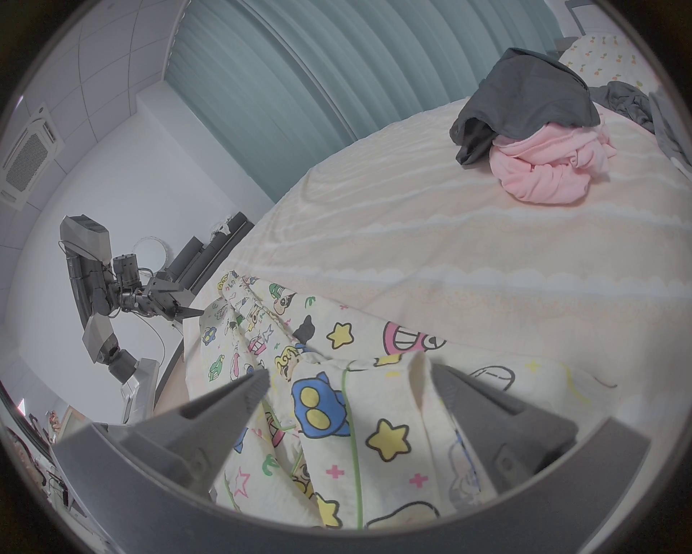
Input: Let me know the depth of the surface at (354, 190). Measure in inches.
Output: The depth is 15.9 in.
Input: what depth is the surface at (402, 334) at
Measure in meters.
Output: It's about 0.130 m away.
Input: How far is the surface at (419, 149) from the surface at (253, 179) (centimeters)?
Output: It comes to 254.9 cm.
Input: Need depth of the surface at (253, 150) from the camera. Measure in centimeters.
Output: About 175.7 cm from the camera.
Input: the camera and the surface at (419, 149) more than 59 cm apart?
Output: no
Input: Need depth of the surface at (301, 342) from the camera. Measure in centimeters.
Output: I'd estimate 17.9 cm.
